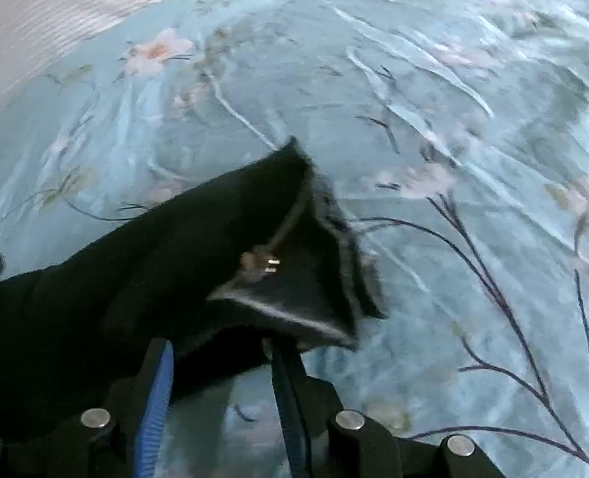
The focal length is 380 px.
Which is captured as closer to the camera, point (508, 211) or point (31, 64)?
point (508, 211)

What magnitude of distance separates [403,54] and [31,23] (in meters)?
0.587

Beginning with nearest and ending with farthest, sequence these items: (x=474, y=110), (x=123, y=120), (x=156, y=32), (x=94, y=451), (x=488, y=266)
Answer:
(x=94, y=451), (x=488, y=266), (x=474, y=110), (x=123, y=120), (x=156, y=32)

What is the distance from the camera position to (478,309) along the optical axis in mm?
136

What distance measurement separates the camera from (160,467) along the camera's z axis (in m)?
0.148

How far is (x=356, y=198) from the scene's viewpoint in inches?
7.57

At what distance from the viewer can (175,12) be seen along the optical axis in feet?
1.570

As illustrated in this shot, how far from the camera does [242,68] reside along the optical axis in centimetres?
32.0

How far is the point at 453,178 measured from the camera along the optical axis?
0.573 ft

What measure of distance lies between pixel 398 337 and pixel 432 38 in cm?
25.5

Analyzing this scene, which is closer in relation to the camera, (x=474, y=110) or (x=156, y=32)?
(x=474, y=110)

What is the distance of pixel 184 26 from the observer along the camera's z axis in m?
0.435

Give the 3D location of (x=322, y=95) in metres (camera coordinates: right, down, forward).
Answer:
(0.023, -0.102, 0.258)

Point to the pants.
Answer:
(53,326)

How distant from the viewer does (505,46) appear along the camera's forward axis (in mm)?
226

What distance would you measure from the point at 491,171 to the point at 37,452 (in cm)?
20.4

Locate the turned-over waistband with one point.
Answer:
(298,277)

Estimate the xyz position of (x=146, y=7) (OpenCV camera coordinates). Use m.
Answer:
(-0.237, -0.412, 0.534)

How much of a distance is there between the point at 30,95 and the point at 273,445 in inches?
26.79
